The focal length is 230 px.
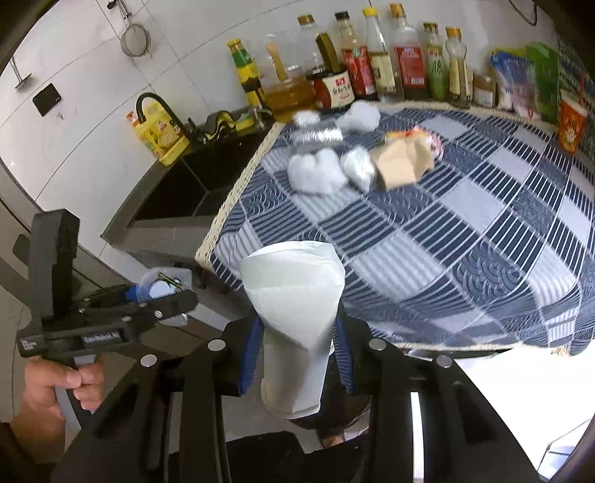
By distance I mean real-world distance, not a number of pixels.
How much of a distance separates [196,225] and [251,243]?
0.517 feet

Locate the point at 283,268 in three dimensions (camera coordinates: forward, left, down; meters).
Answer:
(0.107, 0.005, 0.010)

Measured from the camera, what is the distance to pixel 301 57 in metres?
0.40

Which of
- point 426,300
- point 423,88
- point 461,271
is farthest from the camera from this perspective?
point 423,88

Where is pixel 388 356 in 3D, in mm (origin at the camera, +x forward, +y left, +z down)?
(69, -33, 39)

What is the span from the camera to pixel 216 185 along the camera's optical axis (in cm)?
79.0

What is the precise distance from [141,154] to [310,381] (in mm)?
870

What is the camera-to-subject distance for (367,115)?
353 mm

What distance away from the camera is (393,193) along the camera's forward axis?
0.918ft

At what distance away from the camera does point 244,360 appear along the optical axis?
7.3 centimetres

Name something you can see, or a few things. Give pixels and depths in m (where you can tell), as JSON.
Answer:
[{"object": "clear plastic bottle", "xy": [320, 136]}, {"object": "orange paper cup", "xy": [571, 125]}, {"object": "crushed white paper cup", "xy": [294, 297], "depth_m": 0.103}, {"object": "black sink", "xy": [193, 186], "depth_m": 0.775}, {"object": "brown paper wrapper", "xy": [404, 160], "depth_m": 0.255}, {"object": "blue checked cloth", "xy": [446, 238], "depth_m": 0.217}]

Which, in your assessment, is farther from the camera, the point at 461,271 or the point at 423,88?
the point at 423,88

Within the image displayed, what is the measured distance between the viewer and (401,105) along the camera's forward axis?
0.41 metres

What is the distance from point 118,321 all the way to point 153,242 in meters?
0.39

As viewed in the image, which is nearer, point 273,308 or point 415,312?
point 273,308

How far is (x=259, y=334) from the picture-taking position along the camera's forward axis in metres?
0.10

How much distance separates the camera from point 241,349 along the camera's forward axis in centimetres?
7.7

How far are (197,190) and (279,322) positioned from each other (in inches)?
32.08
